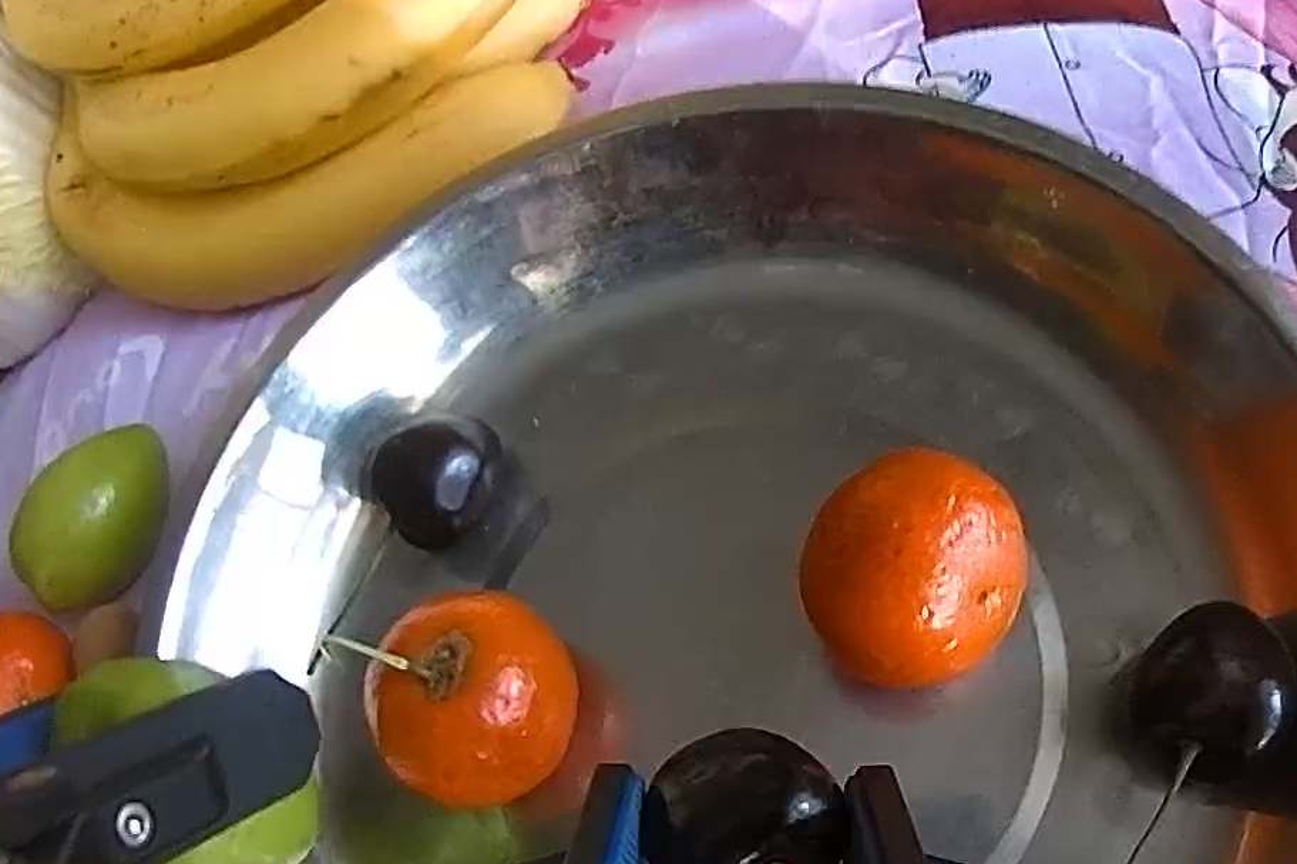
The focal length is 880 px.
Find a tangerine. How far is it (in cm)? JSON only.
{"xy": [911, 574], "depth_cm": 12.3}
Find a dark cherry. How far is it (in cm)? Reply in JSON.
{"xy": [745, 812], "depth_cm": 10.8}
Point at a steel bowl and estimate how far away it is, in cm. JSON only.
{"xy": [705, 303], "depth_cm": 18.2}
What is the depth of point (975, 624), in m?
0.12
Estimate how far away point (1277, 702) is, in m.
0.11
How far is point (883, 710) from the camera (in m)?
0.15
